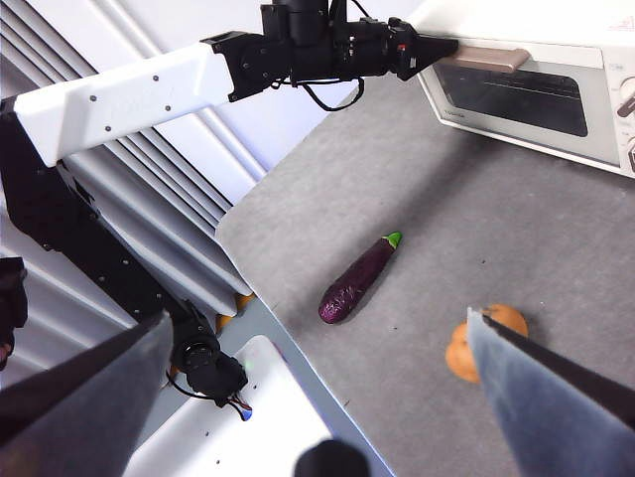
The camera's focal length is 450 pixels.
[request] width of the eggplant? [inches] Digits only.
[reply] 1.6
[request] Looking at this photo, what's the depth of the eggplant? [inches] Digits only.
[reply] 24.5
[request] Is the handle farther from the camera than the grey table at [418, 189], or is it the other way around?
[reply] grey table
